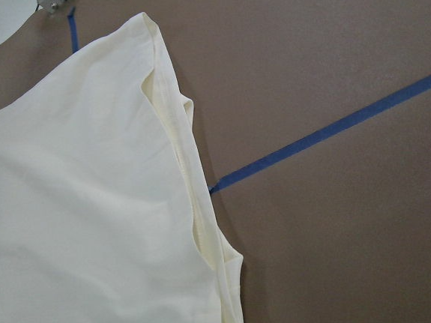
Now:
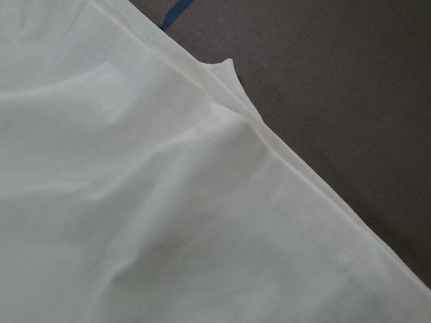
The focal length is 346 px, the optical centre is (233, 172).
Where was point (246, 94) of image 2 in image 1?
[242, 287]
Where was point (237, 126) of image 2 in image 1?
out of view
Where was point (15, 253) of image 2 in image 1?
[65, 313]
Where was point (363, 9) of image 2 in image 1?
[352, 271]
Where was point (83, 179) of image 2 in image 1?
[118, 291]
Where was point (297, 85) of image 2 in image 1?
[278, 305]
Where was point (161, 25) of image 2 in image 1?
[212, 188]
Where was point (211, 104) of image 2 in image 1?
[212, 289]
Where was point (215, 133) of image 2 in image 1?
[201, 322]
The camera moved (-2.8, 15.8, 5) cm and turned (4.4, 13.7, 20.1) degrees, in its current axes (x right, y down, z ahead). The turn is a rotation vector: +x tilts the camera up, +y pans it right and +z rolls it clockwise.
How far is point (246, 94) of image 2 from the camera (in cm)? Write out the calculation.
Same point in image 1: (242, 287)
Lens distortion: small
Corrected for the turn = (242, 287) rotated by (-4.4, -13.7, -20.1) degrees = (205, 322)
Shift in y = 322 - 94 = 228 px
Pixels from centre = 322 - 172 = 150 px
Depth = (focal length * move down - pixels from centre * move ahead) / shift = (346 * 15.8 - 150 * 5) / 228 = (5466.8 - 750) / 228 = 4716.8 / 228 = 20.7 cm
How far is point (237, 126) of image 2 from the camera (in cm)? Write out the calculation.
Same point in image 1: out of view, so can't triangulate
Depth by eye ~ 17.9 cm
